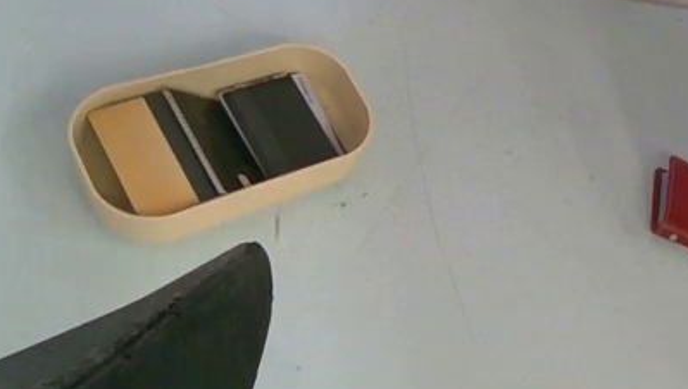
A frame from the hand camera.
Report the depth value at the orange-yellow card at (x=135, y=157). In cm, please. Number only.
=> 48.5
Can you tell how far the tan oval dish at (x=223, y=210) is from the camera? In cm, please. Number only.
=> 49.4
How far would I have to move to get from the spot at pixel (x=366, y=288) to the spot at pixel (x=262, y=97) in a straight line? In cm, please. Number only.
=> 15.3
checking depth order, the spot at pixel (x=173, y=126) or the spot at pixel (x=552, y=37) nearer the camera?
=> spot at pixel (x=173, y=126)
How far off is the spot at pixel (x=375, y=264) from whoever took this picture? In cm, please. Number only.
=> 52.3
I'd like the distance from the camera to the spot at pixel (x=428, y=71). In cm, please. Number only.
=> 61.4
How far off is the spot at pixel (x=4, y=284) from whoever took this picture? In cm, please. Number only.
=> 47.5
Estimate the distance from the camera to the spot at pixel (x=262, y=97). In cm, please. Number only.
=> 54.1
